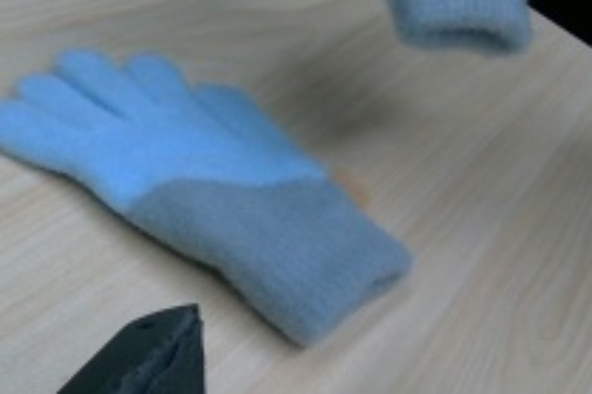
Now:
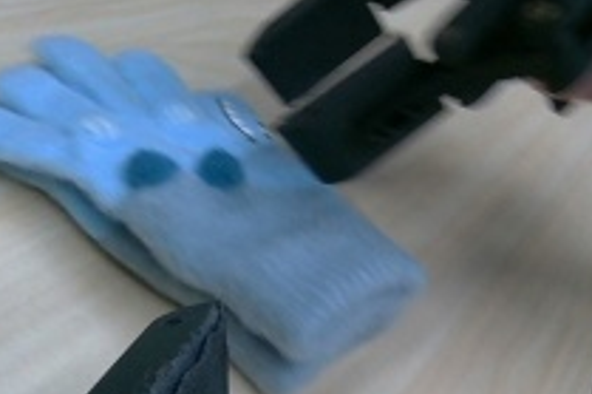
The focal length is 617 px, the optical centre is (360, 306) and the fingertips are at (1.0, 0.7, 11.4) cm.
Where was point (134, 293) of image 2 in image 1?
[162, 261]
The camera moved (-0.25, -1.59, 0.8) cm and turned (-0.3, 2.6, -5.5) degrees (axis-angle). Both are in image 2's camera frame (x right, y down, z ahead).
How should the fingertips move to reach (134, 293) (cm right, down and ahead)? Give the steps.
Match in image 1: (162, 261)
Lens distortion: small
With the camera's turn undone = (162, 261) rotated by (0.3, -2.6, 5.5) degrees = (136, 237)
Disparity in y = 237 - 293 = -56 px
Pixels from centre = 237 - 306 = -69 px
Depth = (focal length * move down - pixels from centre * move ahead) / disparity = (617 * (-1.59) - (-69) * 0.8) / (-56) = (-981.03 - (-55.2)) / (-56) = -925.83 / (-56) = 16.5 cm
Right of the camera = (x - centre x) * depth / focal length = (134 - 360) * 16.5 / 617 = -6.0 cm
Down from the camera = (y - centre y) * depth / focal length = (293 - 306) * 16.5 / 617 = -0.3 cm
Offset = (right, down, depth) - fingertips = (-6.0, -0.3, 16.5) - (1.0, 0.7, 11.4) = (-7.0, -1.0, 5.1) cm
Is that point where the fingertips would close? no
